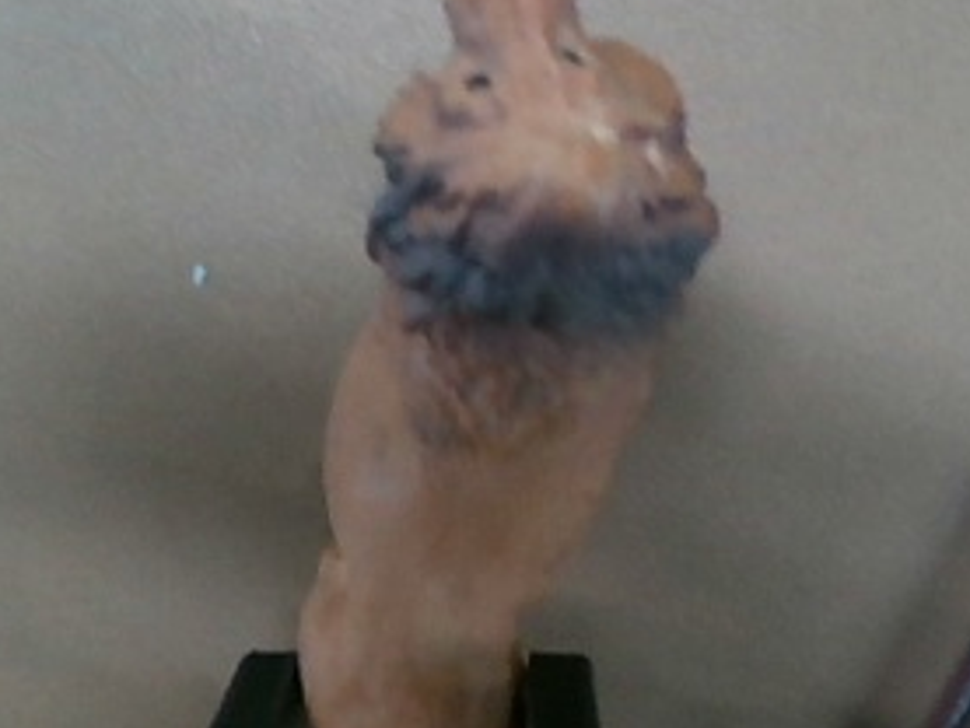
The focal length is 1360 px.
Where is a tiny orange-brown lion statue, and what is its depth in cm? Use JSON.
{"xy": [544, 225], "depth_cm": 11.2}
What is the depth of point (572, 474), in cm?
13.1
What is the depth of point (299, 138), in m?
0.185
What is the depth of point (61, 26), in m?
0.182
